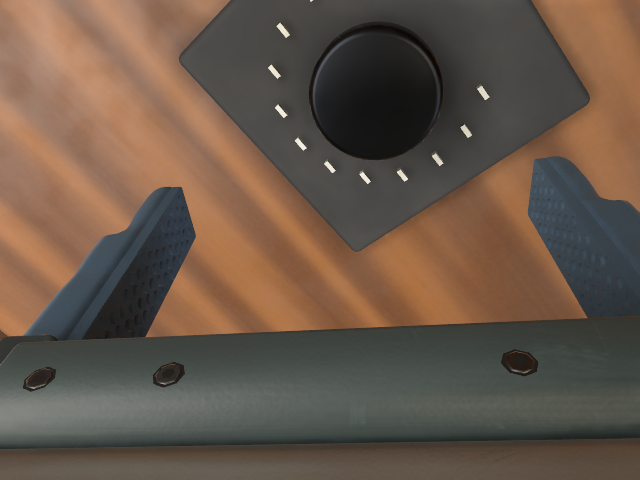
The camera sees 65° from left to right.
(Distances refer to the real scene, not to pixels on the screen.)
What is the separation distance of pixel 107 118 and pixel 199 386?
216 millimetres

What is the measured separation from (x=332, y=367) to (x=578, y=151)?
203mm

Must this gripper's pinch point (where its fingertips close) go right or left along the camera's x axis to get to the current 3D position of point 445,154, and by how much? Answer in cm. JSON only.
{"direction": "right", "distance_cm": 4.7}

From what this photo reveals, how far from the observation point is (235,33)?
0.214 m

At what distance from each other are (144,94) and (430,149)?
0.139 m

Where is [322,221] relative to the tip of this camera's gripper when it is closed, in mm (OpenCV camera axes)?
(-10, 3, 101)

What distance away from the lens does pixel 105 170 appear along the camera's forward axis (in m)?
0.266

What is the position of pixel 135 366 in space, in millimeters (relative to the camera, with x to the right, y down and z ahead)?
(-28, 19, 76)

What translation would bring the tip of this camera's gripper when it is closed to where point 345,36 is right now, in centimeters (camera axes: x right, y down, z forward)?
(-0.2, -6.1, 1.9)

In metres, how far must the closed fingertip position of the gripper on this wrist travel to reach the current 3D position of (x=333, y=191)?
0.084

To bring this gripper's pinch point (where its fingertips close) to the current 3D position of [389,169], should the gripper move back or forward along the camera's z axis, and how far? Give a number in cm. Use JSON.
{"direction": "forward", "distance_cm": 7.4}

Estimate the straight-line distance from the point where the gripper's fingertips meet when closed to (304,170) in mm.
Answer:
85

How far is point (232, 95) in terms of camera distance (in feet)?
0.750

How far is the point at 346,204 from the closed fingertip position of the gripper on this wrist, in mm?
87

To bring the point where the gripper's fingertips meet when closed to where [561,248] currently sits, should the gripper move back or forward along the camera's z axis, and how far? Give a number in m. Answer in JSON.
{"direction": "back", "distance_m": 0.031}

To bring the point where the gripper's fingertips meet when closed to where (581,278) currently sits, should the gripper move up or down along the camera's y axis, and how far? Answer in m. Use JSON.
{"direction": "down", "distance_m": 0.023}

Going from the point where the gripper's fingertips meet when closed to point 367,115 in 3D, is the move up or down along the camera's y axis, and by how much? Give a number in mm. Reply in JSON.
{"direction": "up", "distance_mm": 36}

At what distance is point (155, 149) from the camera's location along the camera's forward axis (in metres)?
0.256

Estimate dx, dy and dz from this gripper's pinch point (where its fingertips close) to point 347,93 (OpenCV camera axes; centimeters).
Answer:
(0.0, -4.3, 2.8)

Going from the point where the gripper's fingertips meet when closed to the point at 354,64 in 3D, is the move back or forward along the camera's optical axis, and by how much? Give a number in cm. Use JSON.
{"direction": "forward", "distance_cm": 2.2}
